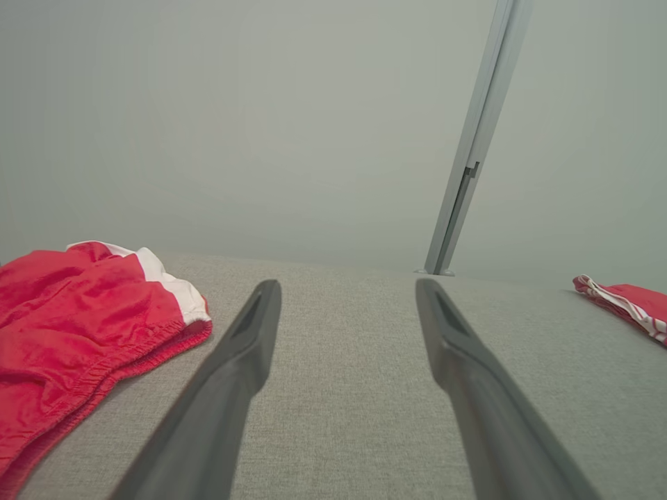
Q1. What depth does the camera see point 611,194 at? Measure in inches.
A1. About 29 inches.

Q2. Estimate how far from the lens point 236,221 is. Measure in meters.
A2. About 0.73 meters.

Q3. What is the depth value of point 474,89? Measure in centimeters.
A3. About 65 centimeters.

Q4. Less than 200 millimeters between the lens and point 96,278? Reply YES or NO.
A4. NO.

